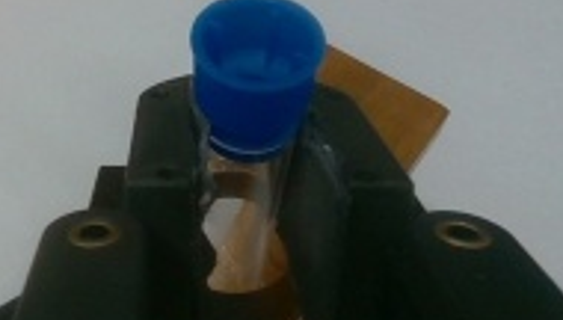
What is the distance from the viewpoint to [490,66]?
0.251 meters

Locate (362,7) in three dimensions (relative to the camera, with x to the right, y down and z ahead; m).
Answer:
(0.032, -0.062, 0.264)

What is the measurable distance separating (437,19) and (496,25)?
23 millimetres

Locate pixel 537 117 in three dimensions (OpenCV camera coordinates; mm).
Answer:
(88, -16, 240)

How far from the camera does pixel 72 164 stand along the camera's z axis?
211 mm

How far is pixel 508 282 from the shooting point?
0.067 m

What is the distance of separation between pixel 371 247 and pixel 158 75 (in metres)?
0.171

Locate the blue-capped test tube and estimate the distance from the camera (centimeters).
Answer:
[256, 72], 7.2 centimeters

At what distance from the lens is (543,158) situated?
0.756 ft

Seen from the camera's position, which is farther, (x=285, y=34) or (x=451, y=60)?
(x=451, y=60)

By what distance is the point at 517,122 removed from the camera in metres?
0.238

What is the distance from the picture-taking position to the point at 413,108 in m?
0.128

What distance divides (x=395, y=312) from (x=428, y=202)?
0.470 ft

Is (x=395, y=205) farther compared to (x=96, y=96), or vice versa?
(x=96, y=96)

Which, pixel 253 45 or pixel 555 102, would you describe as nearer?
pixel 253 45

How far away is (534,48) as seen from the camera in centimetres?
25.8

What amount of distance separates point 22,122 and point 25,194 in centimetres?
2.9

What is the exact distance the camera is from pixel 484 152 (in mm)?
230
